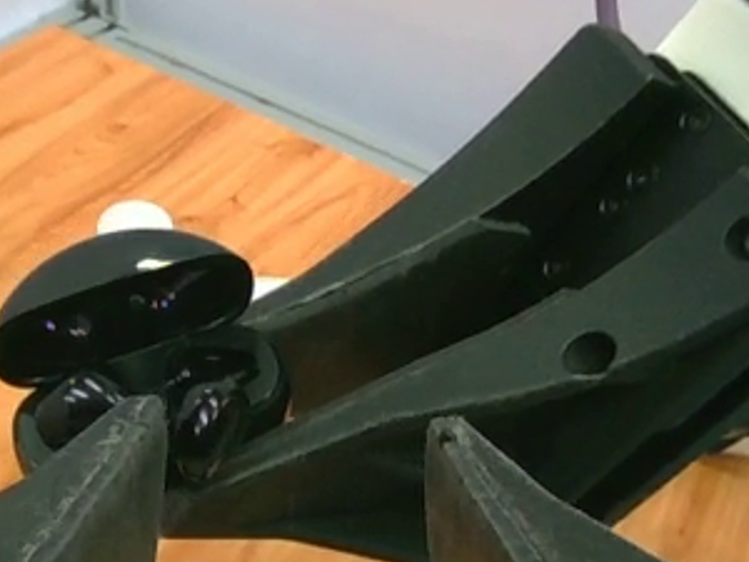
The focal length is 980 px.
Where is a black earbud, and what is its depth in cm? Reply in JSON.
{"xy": [86, 393], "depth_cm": 16.0}
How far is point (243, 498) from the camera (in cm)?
17.2
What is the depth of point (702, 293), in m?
0.166
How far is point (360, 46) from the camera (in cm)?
80.9
